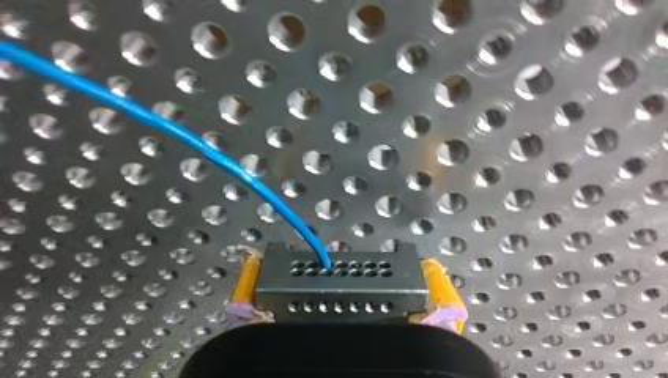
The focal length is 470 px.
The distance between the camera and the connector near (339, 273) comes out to 12.0 cm.
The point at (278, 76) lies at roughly 12.6 cm from the camera.
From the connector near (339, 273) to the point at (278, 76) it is 5.4 cm.
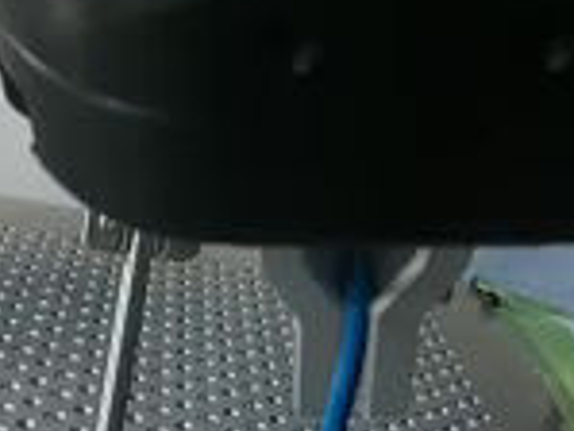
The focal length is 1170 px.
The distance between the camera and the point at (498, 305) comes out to 71.1 cm.
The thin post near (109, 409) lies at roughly 33.0 cm from the camera.
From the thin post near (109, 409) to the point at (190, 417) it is 13.8 cm.
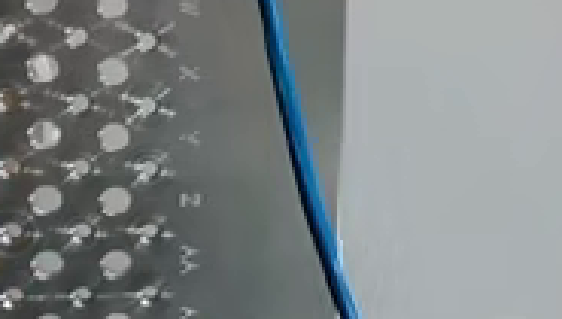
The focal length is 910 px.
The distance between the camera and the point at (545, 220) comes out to 32.5 cm.
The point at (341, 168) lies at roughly 31.1 cm from the camera.
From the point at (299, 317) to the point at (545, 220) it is 9.8 cm.
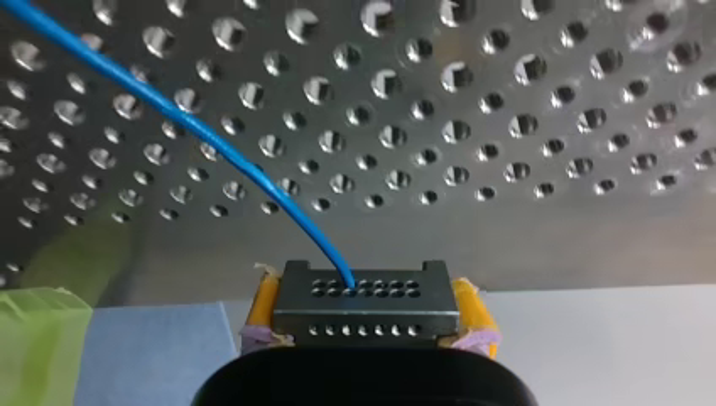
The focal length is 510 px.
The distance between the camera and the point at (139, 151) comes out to 17.2 cm.
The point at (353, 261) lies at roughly 21.7 cm from the camera.
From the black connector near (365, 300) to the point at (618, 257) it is 13.9 cm.
